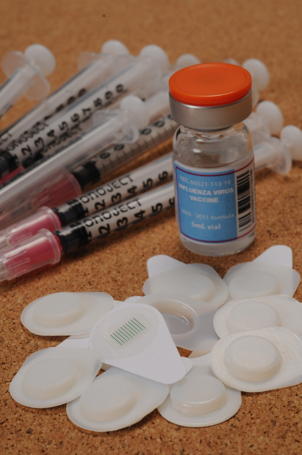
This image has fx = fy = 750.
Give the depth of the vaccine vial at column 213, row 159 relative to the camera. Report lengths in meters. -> 0.189 m
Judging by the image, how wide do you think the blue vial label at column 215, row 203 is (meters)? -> 0.020 m
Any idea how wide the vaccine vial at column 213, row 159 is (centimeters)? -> 2.0 cm
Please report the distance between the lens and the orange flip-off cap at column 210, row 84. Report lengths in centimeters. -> 17.9 cm
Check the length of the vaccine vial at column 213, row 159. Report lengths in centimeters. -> 4.9 cm
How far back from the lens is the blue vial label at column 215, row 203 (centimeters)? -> 19.0 cm
